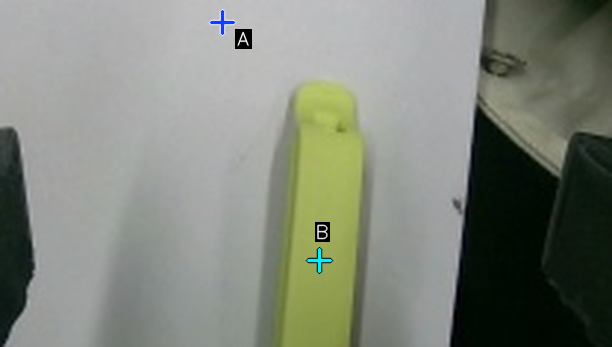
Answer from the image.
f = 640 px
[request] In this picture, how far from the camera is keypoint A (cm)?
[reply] It's about 14.3 cm away.
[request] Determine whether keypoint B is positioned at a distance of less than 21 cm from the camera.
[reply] yes
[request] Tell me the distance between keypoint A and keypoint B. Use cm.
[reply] Just about 5.8 cm.
